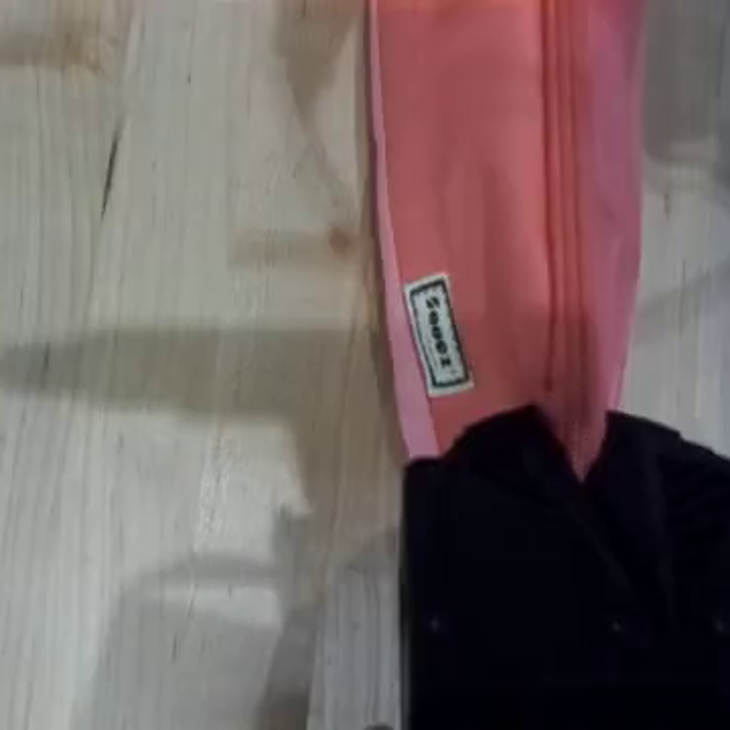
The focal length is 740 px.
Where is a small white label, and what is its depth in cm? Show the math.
Position in the image: (449, 382)
Opposite edges: (424, 277), (452, 394)
Apparent size = sqrt((452 - 424)^2 + (394 - 277)^2) = 120 px
Real size ≈ 3.4 cm
Distance from the camera = focal length * real size / apparent size = 740 * 3.4 / 120 = 21.0 cm
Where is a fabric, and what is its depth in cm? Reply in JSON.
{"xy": [503, 74], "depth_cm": 19.1}
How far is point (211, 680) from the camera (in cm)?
25.3
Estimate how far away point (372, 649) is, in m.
0.262
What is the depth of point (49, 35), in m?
0.263
